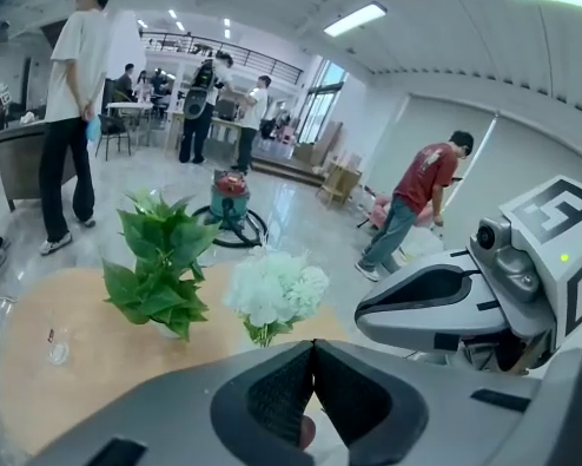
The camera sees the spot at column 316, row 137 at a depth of 455 cm.
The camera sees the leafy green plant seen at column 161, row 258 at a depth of 25 cm.
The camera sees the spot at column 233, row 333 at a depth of 40 cm.
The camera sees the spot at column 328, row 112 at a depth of 430 cm.
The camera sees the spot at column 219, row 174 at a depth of 149 cm.
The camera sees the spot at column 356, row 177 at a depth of 295 cm.
